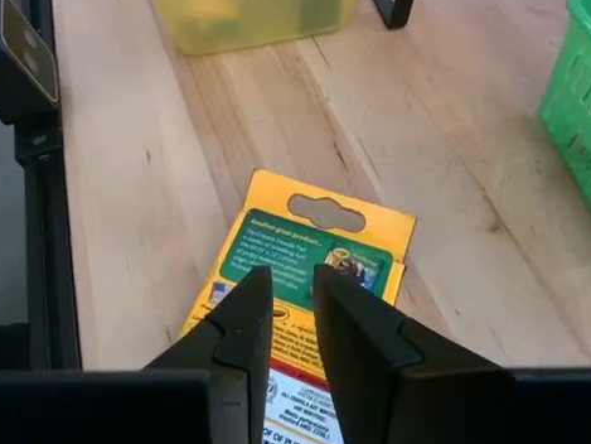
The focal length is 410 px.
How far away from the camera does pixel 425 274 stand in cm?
17.5

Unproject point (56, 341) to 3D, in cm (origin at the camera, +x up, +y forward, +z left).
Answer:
(-4.9, 16.0, 9.8)

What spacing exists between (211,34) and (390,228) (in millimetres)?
150

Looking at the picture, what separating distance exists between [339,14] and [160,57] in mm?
108

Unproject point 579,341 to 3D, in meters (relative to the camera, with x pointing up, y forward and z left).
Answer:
(-0.045, 0.163, -0.107)

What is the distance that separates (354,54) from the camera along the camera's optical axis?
0.24 m

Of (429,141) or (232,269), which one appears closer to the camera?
(232,269)

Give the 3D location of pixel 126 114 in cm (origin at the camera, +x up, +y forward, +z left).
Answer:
(5.9, 21.8, 9.3)

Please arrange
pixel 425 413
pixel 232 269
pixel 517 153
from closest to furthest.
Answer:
pixel 425 413, pixel 232 269, pixel 517 153

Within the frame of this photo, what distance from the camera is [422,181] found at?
197 mm

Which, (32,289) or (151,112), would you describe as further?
(151,112)

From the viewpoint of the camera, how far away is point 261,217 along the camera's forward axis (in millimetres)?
179

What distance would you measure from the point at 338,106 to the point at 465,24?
10.1 centimetres

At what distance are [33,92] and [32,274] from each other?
0.287ft

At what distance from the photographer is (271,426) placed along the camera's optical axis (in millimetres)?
143

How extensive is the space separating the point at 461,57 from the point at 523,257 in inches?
4.76

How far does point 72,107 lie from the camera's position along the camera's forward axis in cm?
22.0

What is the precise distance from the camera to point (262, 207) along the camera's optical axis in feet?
0.59

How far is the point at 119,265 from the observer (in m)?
0.18

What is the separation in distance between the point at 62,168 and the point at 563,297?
235 millimetres

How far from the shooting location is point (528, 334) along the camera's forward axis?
16.4 centimetres

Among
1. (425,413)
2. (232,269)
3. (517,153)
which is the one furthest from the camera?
(517,153)
